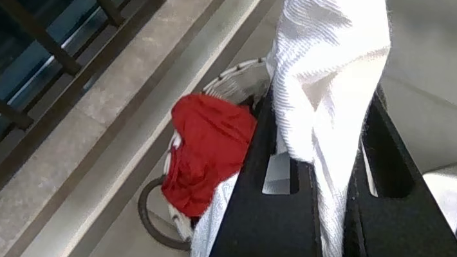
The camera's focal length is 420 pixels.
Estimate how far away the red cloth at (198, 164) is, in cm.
70.2
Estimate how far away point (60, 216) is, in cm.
84.5
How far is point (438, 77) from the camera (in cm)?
112.5
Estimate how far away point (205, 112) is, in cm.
70.8
